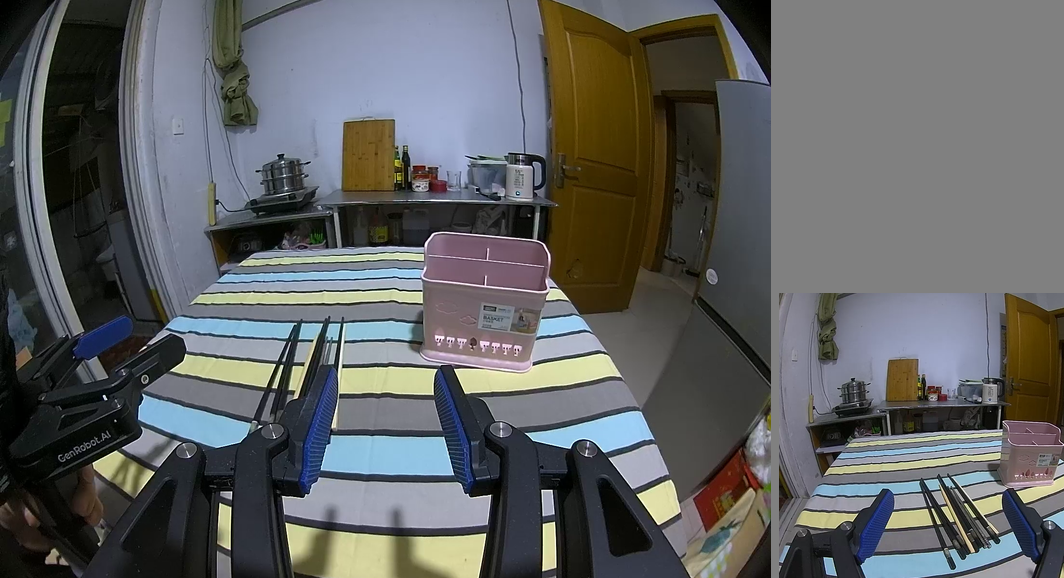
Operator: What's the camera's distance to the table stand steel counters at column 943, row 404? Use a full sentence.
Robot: The camera sees the table stand steel counters at column 943, row 404 at a depth of 1.500 meters.
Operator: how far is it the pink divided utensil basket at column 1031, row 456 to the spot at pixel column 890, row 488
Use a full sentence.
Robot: The segment joining the pink divided utensil basket at column 1031, row 456 and the spot at pixel column 890, row 488 has a length of 0.344 meters.
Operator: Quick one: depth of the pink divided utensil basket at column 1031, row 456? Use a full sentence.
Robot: The scene depth at the pink divided utensil basket at column 1031, row 456 is 0.320 meters.
